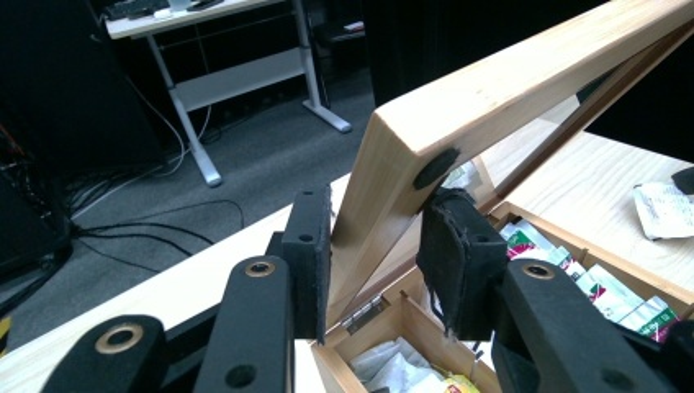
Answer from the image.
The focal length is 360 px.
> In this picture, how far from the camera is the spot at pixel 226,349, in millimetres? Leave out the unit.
52
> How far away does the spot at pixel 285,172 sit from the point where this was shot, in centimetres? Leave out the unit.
176.4
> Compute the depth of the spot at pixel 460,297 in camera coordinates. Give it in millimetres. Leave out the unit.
79
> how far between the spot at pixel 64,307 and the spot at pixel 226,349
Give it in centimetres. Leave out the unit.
157.5
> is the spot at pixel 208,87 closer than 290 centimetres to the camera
Yes
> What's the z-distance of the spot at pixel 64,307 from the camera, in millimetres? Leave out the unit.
1236
